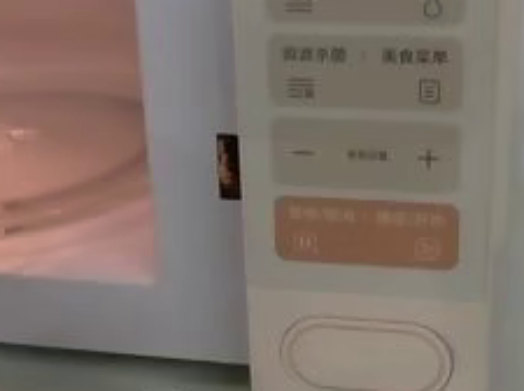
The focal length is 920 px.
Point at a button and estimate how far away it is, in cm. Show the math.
Position in the image: (334, 352)
Opposite edges: (282, 350), (451, 362)
Apparent size = √((451 − 282)² + (362 − 350)²) = 169 px
Physical size ≈ 5.7 cm
Depth = focal length × physical size ÷ apparent size = 920 × 5.7 ÷ 169 = 31.0 cm
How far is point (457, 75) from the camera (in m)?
0.270
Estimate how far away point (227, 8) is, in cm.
27.7
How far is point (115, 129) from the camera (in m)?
0.493
